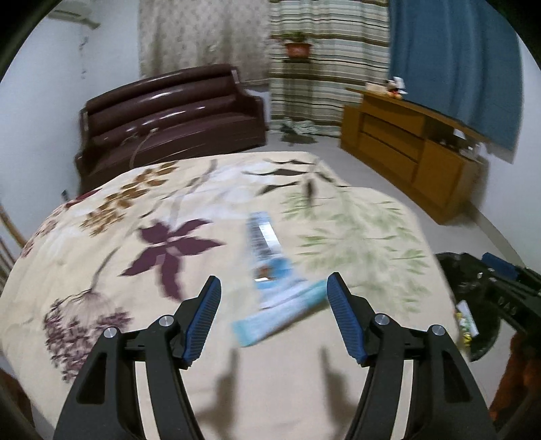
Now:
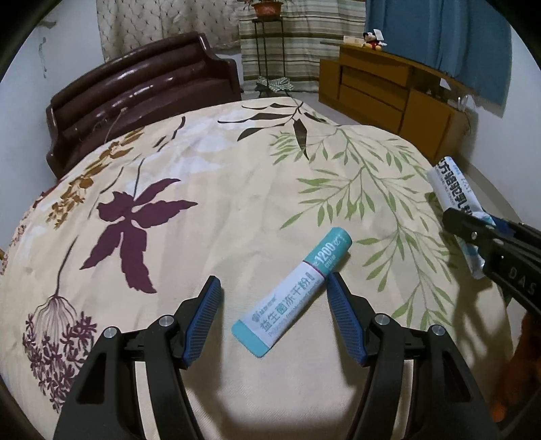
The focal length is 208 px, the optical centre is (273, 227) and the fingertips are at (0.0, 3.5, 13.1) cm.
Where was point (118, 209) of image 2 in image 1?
[158, 235]
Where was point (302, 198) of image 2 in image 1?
[302, 250]
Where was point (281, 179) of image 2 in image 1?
[288, 233]
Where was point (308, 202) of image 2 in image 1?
[306, 253]
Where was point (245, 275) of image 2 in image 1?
[253, 302]
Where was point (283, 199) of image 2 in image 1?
[288, 249]
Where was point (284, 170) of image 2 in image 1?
[292, 226]
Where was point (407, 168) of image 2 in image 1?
[391, 230]
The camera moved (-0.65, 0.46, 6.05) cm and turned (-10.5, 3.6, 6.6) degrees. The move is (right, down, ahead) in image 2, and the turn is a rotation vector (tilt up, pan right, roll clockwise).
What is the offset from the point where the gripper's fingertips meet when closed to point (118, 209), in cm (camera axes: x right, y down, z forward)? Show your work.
Same point in image 1: (158, 235)
Lens distortion: too large to triangulate
Estimated depth ~ 16.9 cm
Right of the camera ~ -15.8 cm
Down from the camera ~ -1.9 cm
From the fingertips = (right, down, depth) - fingertips = (-15.8, -1.9, 16.9) - (0.0, 3.5, 13.1) = (-15.8, -5.4, 3.8) cm
Would closing now pinch that exact spot? no
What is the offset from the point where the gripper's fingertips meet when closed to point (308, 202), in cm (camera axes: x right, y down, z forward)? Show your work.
Same point in image 1: (306, 253)
Lens distortion: small
Corrected for the turn = (306, 253) rotated by (10.5, -3.6, -6.6) degrees = (293, 212)
Shift in x = 293 - 308 = -15 px
Pixels from centre = 293 - 273 = 20 px
Depth = (focal length * move right - pixels from centre * move ahead) / shift = (208 * (-0.65) - 20 * 6.05) / (-15) = (-135.2 - 121) / (-15) = -256.2 / (-15) = 17.1 cm
Right of the camera = (x - centre x) * depth / focal length = (308 - 273) * 17.1 / 208 = 2.9 cm
Down from the camera = (y - centre y) * depth / focal length = (202 - 227) * 17.1 / 208 = -2.1 cm
From the fingertips = (right, down, depth) - fingertips = (2.9, -2.1, 17.1) - (0.0, 3.5, 13.1) = (2.9, -5.6, 4.0) cm
Would closing now pinch that exact spot? no
